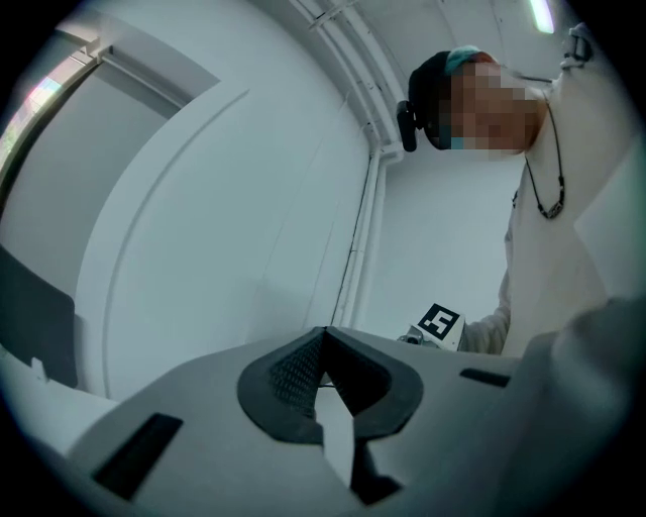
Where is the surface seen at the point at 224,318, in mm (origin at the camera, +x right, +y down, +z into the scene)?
(-331, 213, 435)

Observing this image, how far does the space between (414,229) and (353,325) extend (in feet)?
2.77

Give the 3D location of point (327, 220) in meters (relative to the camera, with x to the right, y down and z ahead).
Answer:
(0.023, -0.197, 0.855)

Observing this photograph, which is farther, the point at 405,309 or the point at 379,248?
the point at 379,248

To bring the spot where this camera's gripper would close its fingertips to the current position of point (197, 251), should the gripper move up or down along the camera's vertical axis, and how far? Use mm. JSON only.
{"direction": "up", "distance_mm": 63}

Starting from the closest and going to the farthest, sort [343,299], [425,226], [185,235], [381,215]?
[185,235], [343,299], [425,226], [381,215]

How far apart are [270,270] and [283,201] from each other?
0.30 meters

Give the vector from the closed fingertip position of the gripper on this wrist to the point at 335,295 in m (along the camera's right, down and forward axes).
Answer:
(0.066, 0.194, 0.801)

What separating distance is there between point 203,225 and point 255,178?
0.27m

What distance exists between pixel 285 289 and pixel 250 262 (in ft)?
0.63

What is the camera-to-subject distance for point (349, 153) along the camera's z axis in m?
1.08

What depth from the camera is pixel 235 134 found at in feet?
1.42

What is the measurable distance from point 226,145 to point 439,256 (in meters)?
1.29

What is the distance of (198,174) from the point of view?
1.182ft

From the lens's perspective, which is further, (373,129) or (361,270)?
(373,129)

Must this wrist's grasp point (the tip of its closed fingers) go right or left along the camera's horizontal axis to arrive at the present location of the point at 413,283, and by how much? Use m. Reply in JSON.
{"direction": "right", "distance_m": 0.597}

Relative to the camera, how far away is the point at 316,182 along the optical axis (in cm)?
78.3

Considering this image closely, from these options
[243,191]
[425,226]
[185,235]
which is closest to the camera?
[185,235]

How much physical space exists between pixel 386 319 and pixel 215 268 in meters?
0.99

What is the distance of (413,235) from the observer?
1.06 metres

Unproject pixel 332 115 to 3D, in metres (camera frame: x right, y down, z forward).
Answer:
(0.069, -1.062, 0.915)

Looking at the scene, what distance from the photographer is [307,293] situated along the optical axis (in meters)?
0.73

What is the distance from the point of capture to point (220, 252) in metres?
0.43

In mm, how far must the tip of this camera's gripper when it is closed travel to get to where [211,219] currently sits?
496

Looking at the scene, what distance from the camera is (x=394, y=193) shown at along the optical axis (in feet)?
4.34

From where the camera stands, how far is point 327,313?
0.85 m
